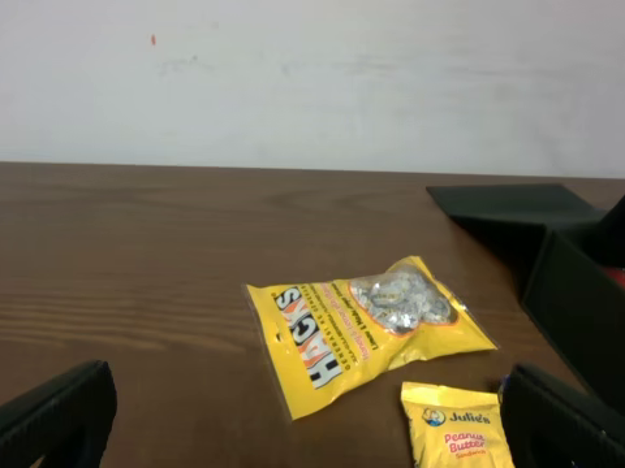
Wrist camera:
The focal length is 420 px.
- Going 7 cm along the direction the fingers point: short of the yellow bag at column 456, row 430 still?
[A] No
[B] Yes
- B
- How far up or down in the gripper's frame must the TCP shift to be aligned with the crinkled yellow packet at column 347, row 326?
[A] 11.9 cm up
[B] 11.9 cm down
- B
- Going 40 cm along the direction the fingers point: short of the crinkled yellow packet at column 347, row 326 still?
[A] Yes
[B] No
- B
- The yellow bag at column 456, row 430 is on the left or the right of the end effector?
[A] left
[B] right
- B
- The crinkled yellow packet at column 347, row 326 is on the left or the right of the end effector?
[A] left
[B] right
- B
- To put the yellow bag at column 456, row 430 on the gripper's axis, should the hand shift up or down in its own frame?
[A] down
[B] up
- A
